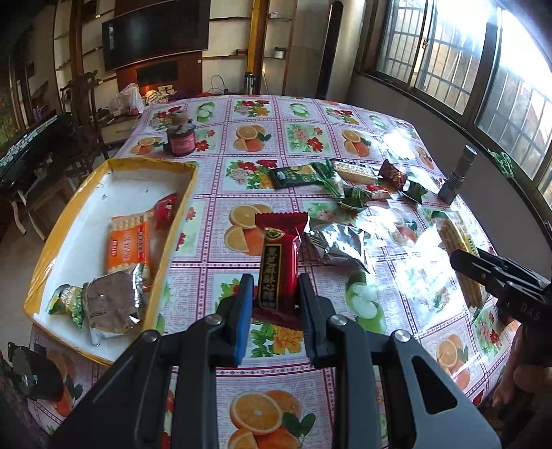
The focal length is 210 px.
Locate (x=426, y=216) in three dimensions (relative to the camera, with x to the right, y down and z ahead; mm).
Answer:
(304, -25, 345)

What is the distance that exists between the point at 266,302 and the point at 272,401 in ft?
0.423

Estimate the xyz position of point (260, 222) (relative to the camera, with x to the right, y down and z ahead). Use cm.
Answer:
(-0.9, -0.4, 13.4)

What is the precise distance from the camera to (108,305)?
0.492 ft

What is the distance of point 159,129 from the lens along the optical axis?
1.470 feet

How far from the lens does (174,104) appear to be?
48.7 cm

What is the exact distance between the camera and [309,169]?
36.4cm

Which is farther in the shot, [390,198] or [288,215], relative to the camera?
[390,198]

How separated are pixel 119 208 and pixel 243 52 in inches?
89.13

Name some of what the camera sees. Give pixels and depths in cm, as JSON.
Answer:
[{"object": "fruit-and-flower patterned tablecloth", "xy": [311, 138], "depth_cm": 44.0}, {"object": "silver foil packet", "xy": [110, 304], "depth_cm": 15.2}, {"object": "orange cracker pack", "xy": [128, 245], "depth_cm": 21.2}]

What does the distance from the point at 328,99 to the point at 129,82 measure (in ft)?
7.337

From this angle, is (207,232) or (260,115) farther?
(260,115)

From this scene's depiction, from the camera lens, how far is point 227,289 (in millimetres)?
221

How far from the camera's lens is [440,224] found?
146 mm

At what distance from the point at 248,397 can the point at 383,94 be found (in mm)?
2068

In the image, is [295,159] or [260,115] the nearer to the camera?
[295,159]

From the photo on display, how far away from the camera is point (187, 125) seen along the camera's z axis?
357 mm

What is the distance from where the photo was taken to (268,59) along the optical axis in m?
1.693
